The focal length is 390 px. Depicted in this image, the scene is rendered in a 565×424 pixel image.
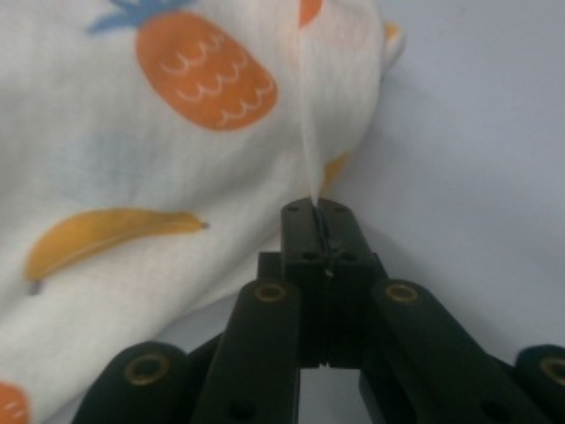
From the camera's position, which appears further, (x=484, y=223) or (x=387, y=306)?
(x=484, y=223)

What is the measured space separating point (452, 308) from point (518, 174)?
0.173 feet

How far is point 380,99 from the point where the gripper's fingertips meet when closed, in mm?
65

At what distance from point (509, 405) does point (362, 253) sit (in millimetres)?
36

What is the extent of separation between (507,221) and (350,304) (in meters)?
0.08

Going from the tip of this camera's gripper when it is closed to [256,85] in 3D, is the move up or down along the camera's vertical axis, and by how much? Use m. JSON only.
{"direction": "up", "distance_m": 0.038}

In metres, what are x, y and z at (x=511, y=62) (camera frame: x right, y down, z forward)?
(0.087, -0.057, 0.147)

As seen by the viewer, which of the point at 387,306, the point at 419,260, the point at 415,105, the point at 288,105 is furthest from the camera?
the point at 415,105

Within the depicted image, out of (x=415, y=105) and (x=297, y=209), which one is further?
(x=415, y=105)

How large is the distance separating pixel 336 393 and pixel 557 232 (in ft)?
0.28

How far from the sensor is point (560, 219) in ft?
0.40

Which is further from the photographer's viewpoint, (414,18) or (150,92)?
(414,18)

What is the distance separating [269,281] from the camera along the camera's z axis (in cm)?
7.5

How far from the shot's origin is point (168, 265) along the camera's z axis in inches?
3.74

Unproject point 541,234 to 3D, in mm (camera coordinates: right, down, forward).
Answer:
(81, 7, 122)

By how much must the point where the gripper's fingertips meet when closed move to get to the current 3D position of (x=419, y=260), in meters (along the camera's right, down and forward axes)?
(0.036, 0.009, 0.008)

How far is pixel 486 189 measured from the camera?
0.13 m

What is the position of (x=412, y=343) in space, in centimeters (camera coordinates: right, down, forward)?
(2.0, 2.0, 5.9)

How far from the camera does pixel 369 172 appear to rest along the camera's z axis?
133mm

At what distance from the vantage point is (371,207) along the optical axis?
0.13 meters

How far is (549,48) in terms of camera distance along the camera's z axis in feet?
0.49

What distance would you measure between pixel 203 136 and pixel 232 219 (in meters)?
0.02

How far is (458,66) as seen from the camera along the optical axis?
5.83 inches

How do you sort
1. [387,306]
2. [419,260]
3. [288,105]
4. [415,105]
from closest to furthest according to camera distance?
[387,306] → [288,105] → [419,260] → [415,105]

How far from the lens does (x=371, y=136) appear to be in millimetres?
138

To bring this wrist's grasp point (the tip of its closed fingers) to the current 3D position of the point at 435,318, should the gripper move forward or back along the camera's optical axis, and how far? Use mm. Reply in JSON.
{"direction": "back", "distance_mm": 48}
